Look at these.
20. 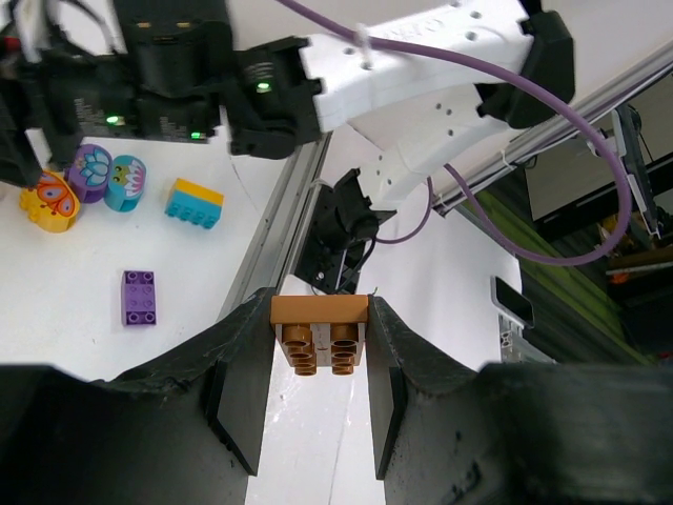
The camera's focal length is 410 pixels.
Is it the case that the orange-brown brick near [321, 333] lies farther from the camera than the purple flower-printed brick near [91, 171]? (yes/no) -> No.
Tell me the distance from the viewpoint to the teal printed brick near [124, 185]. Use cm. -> 47.9 centimeters.
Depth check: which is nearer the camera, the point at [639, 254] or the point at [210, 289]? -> The point at [210, 289].
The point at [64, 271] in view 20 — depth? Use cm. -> 43.2 centimeters.
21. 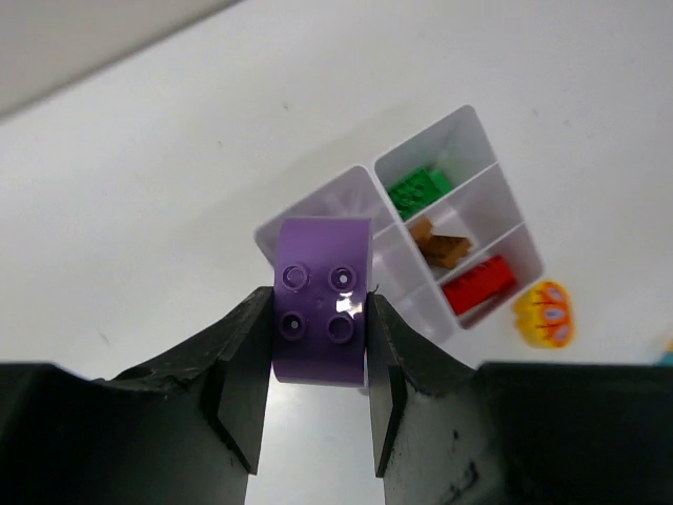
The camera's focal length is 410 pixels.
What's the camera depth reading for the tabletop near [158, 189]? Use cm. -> 42.4 centimeters.
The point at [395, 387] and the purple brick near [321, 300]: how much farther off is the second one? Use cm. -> 5.9 centimeters.
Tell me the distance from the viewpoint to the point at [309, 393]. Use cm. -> 38.6 centimeters.
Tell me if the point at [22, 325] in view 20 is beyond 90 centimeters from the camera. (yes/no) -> No.
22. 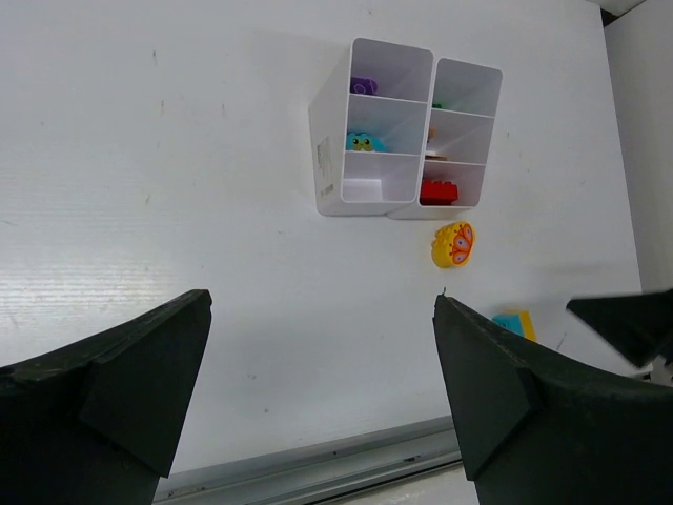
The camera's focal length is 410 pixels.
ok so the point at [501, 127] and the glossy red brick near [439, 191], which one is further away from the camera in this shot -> The point at [501, 127].
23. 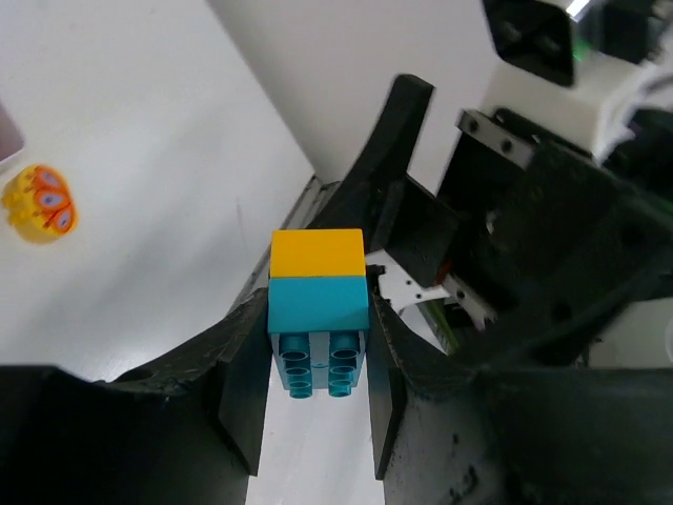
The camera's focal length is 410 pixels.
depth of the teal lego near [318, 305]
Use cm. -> 13.1 centimeters.
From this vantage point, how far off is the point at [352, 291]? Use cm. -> 13.4 centimeters.
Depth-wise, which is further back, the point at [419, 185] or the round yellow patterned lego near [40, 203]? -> The round yellow patterned lego near [40, 203].
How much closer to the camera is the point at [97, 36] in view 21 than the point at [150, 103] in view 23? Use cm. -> 8.1 centimeters.
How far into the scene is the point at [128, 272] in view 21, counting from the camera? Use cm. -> 40.4 centimeters.
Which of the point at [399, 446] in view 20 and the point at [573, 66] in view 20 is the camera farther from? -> The point at [573, 66] in view 20.
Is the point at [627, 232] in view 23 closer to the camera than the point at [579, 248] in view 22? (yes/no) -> Yes.
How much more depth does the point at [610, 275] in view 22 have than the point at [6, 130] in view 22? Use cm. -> 33.0 centimeters.
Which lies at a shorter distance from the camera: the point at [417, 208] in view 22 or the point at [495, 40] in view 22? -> The point at [417, 208] in view 22.
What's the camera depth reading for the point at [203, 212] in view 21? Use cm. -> 42.0 centimeters.
